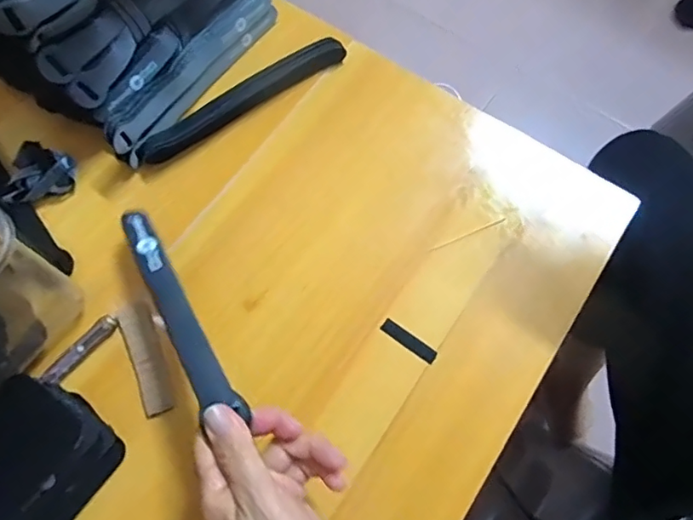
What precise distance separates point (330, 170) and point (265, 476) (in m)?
0.251

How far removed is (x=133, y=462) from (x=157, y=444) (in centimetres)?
2.0

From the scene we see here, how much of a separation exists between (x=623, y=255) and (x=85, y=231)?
0.490 metres

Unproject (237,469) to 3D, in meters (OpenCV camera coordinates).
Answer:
(-0.060, 0.116, 0.315)

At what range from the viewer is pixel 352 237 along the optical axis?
17.67 inches

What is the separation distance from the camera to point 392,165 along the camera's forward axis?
1.508 ft

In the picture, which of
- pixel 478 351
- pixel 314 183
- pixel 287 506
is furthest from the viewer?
pixel 314 183

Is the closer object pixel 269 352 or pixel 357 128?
pixel 269 352

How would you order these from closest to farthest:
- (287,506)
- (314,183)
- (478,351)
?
(287,506), (478,351), (314,183)

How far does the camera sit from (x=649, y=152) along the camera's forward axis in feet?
1.535

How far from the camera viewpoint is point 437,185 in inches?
17.80

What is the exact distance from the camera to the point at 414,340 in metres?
0.416

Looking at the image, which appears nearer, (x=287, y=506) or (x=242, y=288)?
(x=287, y=506)

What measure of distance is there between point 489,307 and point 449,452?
109 mm

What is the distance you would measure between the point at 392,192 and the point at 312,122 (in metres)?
0.098

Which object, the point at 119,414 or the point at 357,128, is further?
the point at 357,128

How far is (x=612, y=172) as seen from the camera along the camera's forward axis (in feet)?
1.615

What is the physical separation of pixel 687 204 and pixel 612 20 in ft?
4.287

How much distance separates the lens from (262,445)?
357 millimetres

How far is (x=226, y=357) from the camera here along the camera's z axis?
1.356 ft

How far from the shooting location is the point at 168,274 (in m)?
0.402

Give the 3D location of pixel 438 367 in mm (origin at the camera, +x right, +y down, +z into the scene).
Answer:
(70, 81, 410)

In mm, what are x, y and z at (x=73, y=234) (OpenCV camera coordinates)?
(-227, -23, 461)
